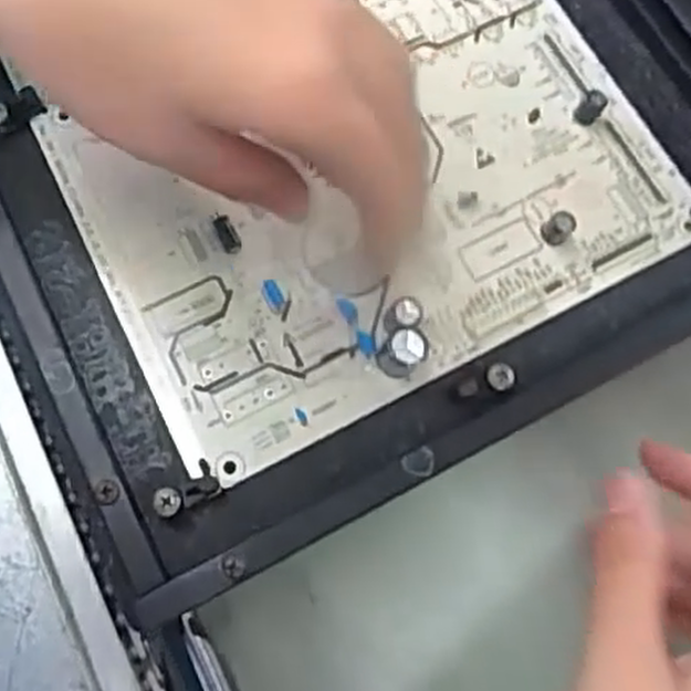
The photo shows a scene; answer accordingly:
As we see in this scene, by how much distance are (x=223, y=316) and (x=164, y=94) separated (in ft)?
0.378

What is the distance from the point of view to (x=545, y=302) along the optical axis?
0.981 feet

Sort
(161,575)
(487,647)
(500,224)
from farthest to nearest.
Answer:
1. (487,647)
2. (500,224)
3. (161,575)

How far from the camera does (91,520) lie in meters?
0.272

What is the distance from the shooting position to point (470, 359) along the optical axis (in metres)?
0.292

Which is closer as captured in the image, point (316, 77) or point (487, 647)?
point (316, 77)

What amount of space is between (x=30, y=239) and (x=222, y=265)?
0.065 m

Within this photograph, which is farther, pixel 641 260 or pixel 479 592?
pixel 479 592

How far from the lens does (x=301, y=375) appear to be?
0.930ft

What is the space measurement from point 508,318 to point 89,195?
14.7cm

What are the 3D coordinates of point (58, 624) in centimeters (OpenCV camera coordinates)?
(-8.1, 7.7, 25.1)

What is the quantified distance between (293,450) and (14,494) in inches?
3.34

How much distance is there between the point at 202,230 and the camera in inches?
11.26

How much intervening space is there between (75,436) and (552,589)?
8.42 inches

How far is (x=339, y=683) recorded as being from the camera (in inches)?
14.72

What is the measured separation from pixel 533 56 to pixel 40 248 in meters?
0.193

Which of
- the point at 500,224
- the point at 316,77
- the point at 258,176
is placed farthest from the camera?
the point at 500,224

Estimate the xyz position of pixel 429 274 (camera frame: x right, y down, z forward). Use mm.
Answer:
(27, -24, 292)

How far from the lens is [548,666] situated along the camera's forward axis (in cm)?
37.4

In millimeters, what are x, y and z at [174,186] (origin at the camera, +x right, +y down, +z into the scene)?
(-59, -55, 289)

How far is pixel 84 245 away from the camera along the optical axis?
0.281m

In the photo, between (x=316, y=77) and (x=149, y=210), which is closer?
(x=316, y=77)

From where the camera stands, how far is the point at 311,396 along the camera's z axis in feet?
0.926
